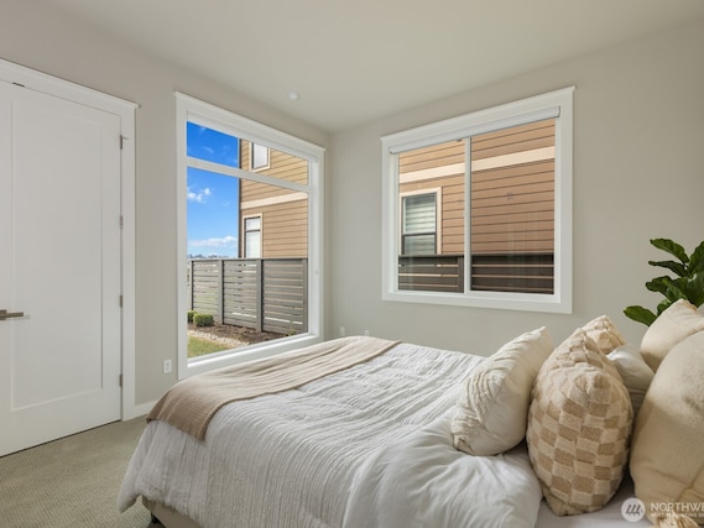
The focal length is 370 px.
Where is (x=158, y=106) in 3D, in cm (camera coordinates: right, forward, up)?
(-161, 305, 131)

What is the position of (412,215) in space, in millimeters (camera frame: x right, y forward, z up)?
(697, 4345, 561)

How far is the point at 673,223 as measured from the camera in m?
2.87

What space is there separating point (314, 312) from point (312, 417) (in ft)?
10.7

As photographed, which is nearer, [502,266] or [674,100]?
[674,100]

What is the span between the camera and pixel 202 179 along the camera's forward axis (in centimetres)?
356

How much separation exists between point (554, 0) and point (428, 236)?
231 centimetres

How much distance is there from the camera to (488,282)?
12.5 ft

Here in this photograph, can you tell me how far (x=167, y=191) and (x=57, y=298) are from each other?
115 cm

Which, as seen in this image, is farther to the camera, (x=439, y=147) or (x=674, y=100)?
(x=439, y=147)

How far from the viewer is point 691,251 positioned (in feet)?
9.28

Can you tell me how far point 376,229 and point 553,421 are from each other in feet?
11.6

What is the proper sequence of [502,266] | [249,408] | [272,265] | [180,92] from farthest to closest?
[272,265] > [502,266] > [180,92] > [249,408]

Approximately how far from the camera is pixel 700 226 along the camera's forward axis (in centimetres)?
277

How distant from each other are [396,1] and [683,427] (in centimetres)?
265

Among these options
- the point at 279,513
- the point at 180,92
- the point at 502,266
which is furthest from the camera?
the point at 502,266

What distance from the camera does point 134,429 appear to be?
268 centimetres

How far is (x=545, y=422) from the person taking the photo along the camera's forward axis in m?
1.02

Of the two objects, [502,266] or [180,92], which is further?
[502,266]

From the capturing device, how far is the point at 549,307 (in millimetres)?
3328

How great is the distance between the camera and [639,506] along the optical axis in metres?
0.92

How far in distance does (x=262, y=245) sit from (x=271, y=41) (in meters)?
2.15

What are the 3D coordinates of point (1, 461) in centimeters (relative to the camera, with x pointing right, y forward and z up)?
(-213, 220, -120)
